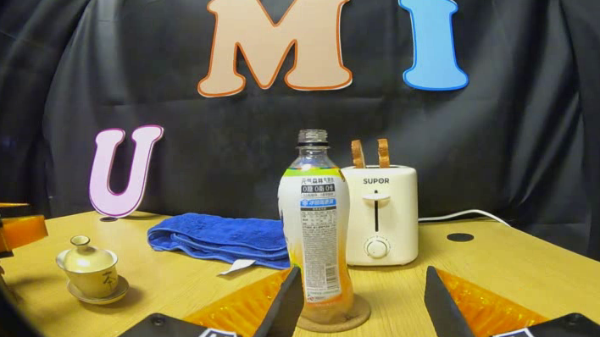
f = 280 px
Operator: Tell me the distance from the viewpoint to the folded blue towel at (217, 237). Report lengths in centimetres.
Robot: Around 48.4 centimetres.
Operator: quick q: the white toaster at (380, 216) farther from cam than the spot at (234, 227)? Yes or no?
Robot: No.
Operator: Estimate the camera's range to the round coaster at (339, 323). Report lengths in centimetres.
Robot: Around 23.4 centimetres.
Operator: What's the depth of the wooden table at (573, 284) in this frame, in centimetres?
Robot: Around 18.3 centimetres.
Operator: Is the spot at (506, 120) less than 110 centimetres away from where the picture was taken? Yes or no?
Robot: Yes.
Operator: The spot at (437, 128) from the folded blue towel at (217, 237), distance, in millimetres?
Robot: Around 543 millimetres.
